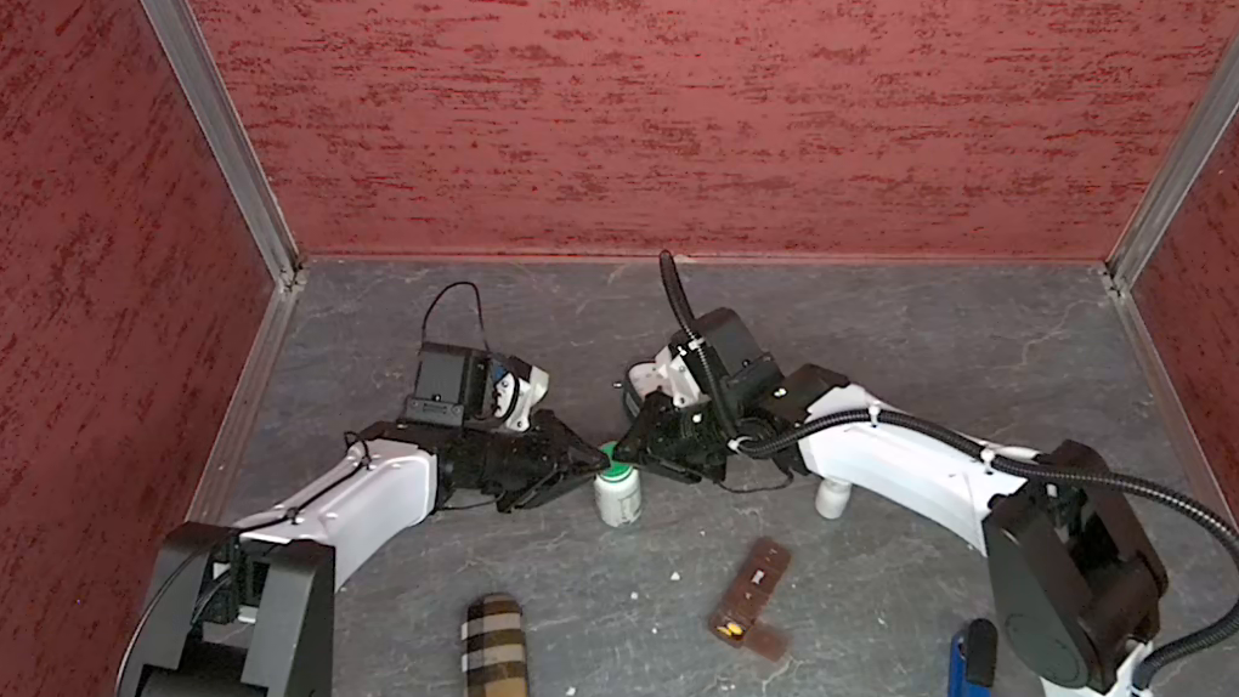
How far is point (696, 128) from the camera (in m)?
1.09
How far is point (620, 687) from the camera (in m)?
0.87
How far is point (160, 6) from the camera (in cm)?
95.3
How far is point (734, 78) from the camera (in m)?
1.04
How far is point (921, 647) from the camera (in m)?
0.90
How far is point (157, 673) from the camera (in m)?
0.47
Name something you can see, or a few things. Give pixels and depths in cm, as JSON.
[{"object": "green cap white pill bottle", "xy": [621, 499], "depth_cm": 93.5}, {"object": "plaid glasses case", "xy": [496, 625], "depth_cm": 87.4}, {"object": "small white pill bottle", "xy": [831, 497], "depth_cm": 96.6}]
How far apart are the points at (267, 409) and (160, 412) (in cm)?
13.0
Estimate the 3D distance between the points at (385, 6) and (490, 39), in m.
0.12
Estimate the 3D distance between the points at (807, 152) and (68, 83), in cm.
79.9
